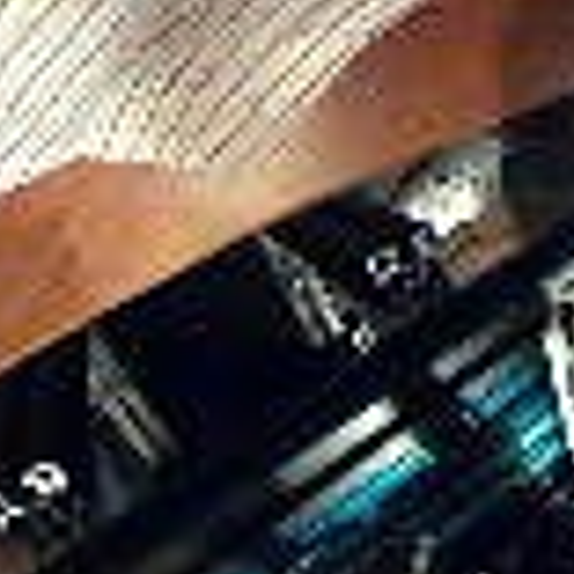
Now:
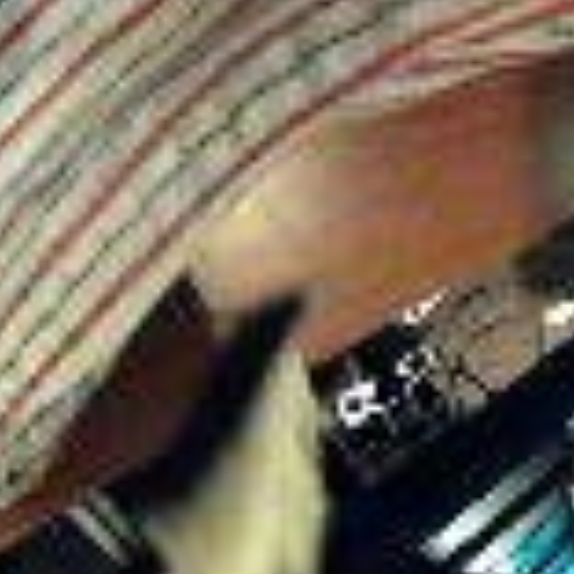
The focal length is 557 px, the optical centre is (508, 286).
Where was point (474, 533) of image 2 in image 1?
[469, 363]
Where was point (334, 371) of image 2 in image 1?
[368, 238]
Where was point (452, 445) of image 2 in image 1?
[453, 302]
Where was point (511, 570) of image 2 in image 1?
[496, 406]
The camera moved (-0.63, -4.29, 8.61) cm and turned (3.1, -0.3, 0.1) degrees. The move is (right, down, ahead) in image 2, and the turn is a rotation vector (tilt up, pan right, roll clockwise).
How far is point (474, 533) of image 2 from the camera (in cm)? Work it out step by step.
In image 1: (469, 363)
Lens distortion: too large to triangulate
Depth by eye ≈ 22.0 cm
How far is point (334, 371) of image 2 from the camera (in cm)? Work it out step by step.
In image 1: (368, 238)
Lens distortion: small
With the camera's turn undone = (368, 238) rotated by (-3.1, 0.3, -0.1) degrees = (371, 269)
Shift in y = 269 − 371 = -102 px
Pixels from centre = 269 − 286 = -17 px
Depth = (focal length × move down − pixels from centre × move ahead) ÷ shift = (557 × (-4.29) − (-17) × 8.61) ÷ (-102) = (-2389.53 − (-146.37)) ÷ (-102) = -2243.16 ÷ (-102) = 22.0 cm
